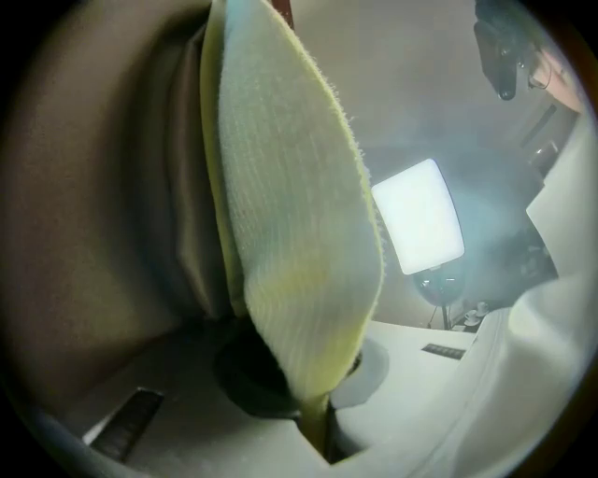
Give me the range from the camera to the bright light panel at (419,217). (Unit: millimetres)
Approx. 456 mm

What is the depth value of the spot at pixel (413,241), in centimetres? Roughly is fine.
Approx. 48 cm

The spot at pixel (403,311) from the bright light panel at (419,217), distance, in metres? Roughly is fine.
Approx. 0.51 m

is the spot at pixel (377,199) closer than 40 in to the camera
Yes

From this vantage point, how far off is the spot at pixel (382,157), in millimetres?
Approx. 468 mm

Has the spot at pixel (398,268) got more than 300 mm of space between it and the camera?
Yes

